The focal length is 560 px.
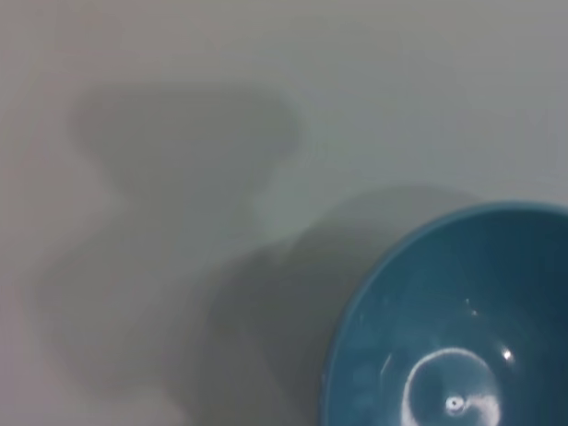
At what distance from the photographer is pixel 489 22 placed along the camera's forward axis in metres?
0.299

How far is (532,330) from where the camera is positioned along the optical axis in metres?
0.235

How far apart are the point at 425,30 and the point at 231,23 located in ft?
0.326

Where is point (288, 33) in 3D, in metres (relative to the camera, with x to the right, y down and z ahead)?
(0.002, -0.089, 0.281)

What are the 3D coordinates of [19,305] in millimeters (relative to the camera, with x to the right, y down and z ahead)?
(-109, 38, 232)

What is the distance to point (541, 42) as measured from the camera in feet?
0.984

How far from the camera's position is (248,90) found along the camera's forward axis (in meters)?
0.270

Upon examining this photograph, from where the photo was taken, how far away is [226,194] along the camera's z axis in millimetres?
256

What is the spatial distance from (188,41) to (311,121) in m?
0.071

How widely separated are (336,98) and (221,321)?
120mm

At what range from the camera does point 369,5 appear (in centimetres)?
29.2

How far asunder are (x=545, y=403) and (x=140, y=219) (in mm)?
186

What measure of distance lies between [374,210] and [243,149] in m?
0.068

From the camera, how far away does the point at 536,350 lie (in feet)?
0.772

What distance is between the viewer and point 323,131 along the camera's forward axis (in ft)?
0.887

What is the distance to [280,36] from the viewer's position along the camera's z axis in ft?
0.920

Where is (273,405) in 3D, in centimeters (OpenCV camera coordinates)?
(-0.4, 8.1, 23.7)

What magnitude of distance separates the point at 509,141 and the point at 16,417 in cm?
25.4
